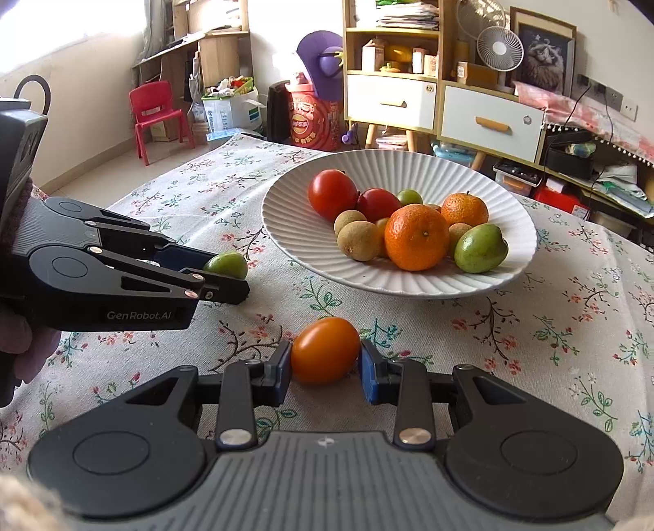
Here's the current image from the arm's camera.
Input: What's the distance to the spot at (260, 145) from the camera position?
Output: 46.1 cm.
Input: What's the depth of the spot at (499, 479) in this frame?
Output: 3.9 cm.
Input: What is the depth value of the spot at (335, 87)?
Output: 111.8 cm.
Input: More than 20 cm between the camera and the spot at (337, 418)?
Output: No.
